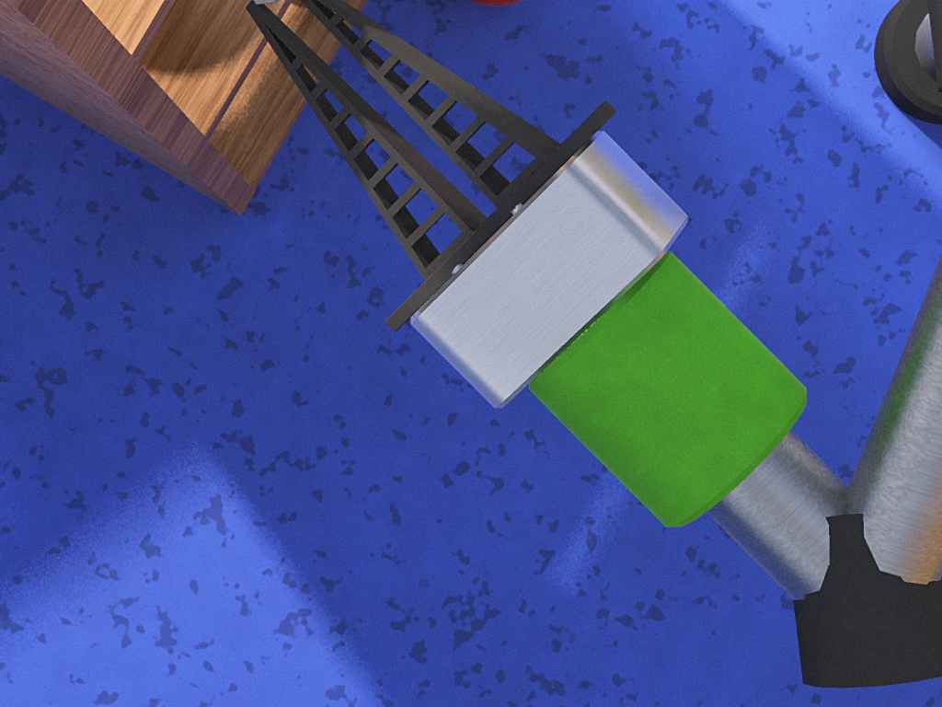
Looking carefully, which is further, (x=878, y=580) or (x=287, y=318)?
(x=287, y=318)

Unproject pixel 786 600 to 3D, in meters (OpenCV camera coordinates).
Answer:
(0.172, 0.135, 1.144)

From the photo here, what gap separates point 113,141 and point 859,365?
427 millimetres

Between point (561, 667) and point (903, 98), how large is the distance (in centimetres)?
35.9

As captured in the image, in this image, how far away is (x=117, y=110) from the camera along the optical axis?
803 mm

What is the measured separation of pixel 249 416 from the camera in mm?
1147

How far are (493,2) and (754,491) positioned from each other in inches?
16.90

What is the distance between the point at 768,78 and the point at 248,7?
1.447 feet

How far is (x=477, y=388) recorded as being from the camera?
0.79 m

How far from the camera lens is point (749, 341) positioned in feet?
2.55

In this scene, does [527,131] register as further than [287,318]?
No

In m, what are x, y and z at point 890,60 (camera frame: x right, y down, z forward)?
(0.224, -0.157, 1.121)

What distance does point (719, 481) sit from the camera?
0.76 m

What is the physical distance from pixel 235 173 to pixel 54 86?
15.7 centimetres

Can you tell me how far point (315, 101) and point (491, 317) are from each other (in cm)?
10.6

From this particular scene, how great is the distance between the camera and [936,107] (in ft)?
3.67

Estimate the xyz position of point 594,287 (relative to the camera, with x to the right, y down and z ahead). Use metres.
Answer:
(0.045, -0.024, 0.758)

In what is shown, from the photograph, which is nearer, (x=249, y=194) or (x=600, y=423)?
(x=600, y=423)

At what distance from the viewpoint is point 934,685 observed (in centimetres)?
114.2

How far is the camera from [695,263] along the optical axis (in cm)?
115.0

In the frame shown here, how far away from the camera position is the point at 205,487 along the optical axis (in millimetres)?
1145
